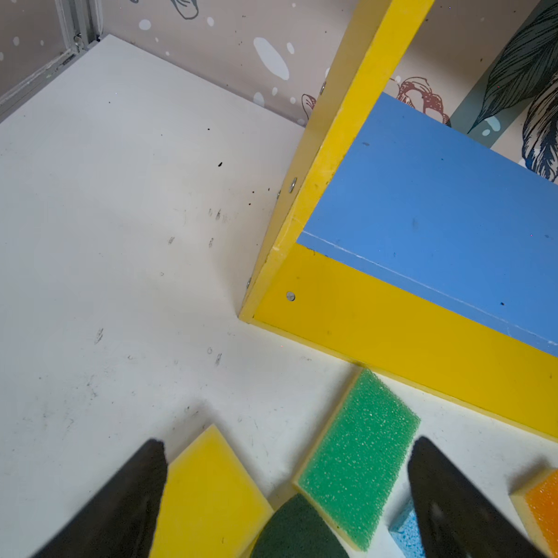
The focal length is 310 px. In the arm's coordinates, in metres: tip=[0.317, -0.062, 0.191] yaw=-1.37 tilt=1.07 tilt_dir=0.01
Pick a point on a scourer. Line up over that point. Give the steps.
Scourer: pixel (214, 506)
Going straight down, the gripper lands at: (209, 473)
Offset right in the picture ≈ 0.005 m
Offset up in the picture ≈ -0.017 m
Picture right, in the arm's axes = (cos(yaw), sin(yaw)) = (cos(-1.37), sin(-1.37)) = (0.199, -0.980)
Picture up, in the arm's axes = (-sin(yaw), cos(yaw)) = (0.980, 0.199)
Move = offset right × picture right + offset up × picture up = 0.005 × (0.199, -0.980) + (-0.017) × (0.980, 0.199) = (-0.016, -0.008) m
Target = tip + move = (0.317, -0.062) + (-0.016, -0.008) = (0.301, -0.070) m
Distance to move = √((-0.016)² + (-0.008)²) = 0.018 m
Lined up before moving (within 0.02 m)? 0.018 < 0.02, so yes
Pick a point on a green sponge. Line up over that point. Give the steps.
Green sponge: pixel (347, 475)
Going straight down, the gripper lands at: (209, 473)
Offset right in the picture ≈ 0.110 m
Offset up in the picture ≈ -0.001 m
Picture right, in the arm's axes = (cos(yaw), sin(yaw)) = (cos(-1.37), sin(-1.37)) = (0.199, -0.980)
Picture up, in the arm's axes = (-sin(yaw), cos(yaw)) = (0.980, 0.199)
Move = offset right × picture right + offset up × picture up = 0.110 × (0.199, -0.980) + (-0.001) × (0.980, 0.199) = (0.021, -0.108) m
Target = tip + move = (0.317, -0.062) + (0.021, -0.108) = (0.338, -0.170) m
Distance to move = √(0.021² + (-0.108)²) = 0.110 m
Lined up before moving (within 0.02 m)? 0.110 ≥ 0.02, so no
